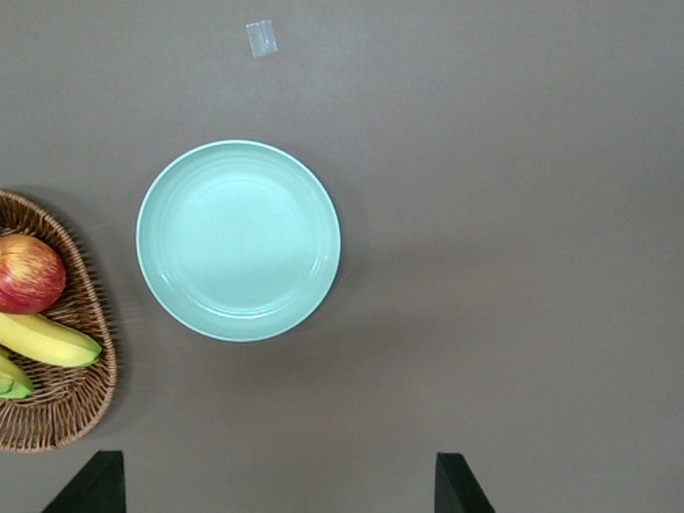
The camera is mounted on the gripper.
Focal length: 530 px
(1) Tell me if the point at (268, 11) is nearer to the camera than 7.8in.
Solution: no
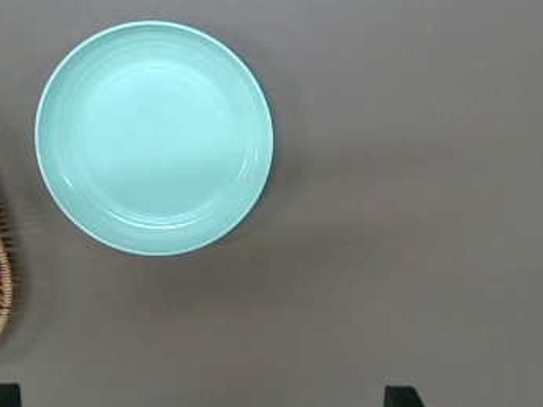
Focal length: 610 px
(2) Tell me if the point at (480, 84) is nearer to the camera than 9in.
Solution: no
